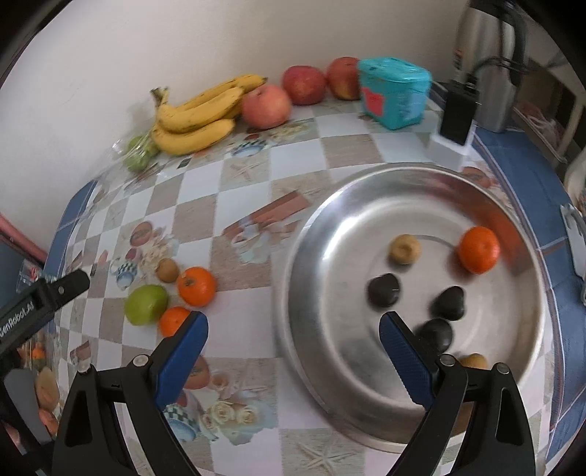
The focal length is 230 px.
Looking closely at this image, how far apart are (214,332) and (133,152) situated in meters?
0.349

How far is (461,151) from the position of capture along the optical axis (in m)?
0.178

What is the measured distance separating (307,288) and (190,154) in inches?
11.91

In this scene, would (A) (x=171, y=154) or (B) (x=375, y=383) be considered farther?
(A) (x=171, y=154)

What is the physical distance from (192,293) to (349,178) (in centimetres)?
16.8

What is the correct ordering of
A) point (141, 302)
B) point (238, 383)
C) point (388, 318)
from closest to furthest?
point (388, 318)
point (238, 383)
point (141, 302)

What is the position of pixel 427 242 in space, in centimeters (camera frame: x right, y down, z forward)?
(12.2, -0.9, 17.6)

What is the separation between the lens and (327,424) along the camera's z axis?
132 millimetres

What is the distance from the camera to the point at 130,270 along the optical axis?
245 mm

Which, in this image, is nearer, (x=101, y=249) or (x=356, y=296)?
(x=356, y=296)

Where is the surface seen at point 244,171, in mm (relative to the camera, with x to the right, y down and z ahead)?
(-59, -101, 263)

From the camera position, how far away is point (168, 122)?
28.3cm

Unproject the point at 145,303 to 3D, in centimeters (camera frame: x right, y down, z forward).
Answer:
(-14.3, 5.0, 18.2)

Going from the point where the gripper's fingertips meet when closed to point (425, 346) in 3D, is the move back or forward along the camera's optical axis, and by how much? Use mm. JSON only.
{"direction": "back", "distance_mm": 54}

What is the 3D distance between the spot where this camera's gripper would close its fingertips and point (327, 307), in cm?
5.1

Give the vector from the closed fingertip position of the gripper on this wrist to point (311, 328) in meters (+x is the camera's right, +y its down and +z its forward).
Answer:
(0.013, 0.020, 0.029)

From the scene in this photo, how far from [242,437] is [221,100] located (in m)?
0.408

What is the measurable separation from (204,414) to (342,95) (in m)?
0.448

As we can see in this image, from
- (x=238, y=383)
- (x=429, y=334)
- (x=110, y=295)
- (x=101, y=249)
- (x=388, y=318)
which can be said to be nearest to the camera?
(x=388, y=318)

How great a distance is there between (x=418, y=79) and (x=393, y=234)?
0.640 feet

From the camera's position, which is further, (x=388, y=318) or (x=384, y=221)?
(x=384, y=221)

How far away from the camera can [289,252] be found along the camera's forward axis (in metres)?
0.166

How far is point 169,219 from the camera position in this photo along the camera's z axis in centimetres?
26.1

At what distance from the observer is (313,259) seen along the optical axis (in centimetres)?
17.8

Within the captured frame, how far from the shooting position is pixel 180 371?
0.075 metres

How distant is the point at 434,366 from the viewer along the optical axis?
0.063 metres

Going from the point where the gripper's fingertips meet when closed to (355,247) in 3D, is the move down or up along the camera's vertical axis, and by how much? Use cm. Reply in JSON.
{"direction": "up", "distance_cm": 4.1}
